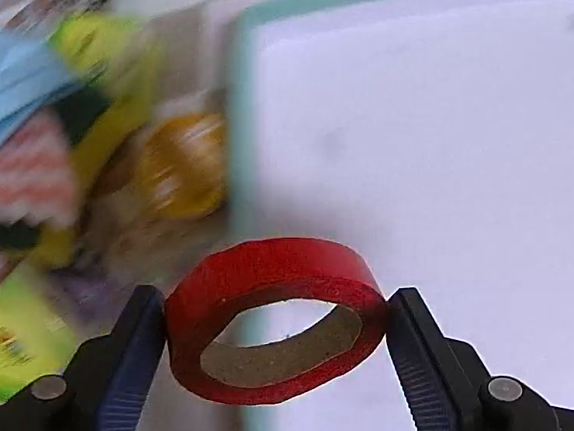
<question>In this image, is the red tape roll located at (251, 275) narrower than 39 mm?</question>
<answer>no</answer>
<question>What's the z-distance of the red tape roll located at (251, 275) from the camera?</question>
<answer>about 10.4 cm</answer>
